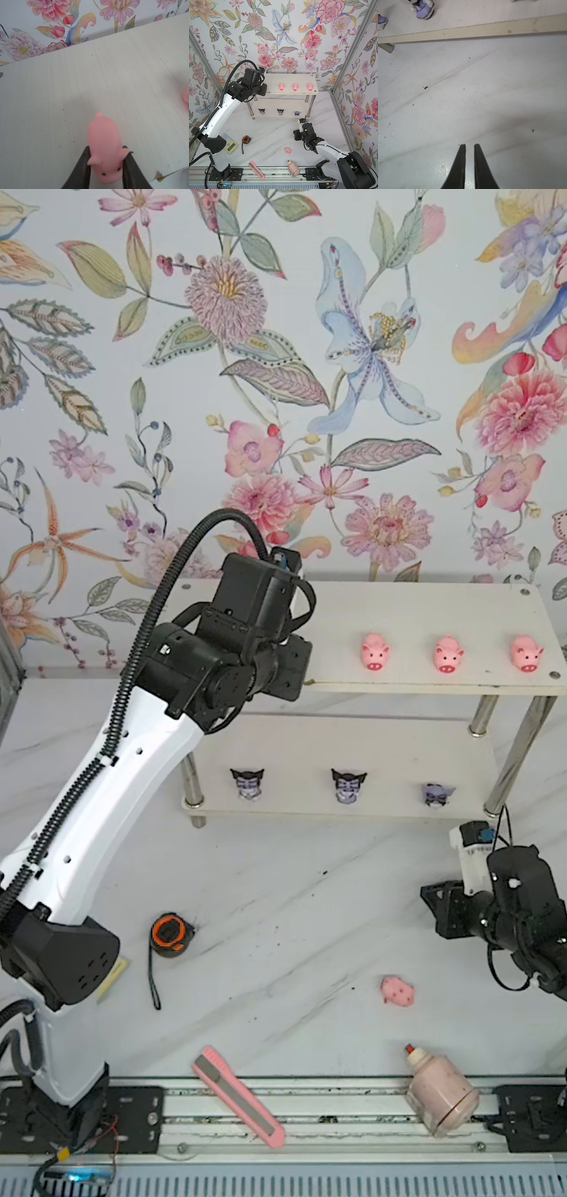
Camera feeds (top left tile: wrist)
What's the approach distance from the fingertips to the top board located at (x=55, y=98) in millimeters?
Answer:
Approx. 63 mm
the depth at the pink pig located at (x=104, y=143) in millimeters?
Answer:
Approx. 81 mm
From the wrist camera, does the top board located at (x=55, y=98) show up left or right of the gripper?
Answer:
Left
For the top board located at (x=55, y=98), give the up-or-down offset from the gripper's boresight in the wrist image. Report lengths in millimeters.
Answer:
17 mm up
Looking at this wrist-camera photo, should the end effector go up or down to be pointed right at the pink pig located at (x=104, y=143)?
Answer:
Up
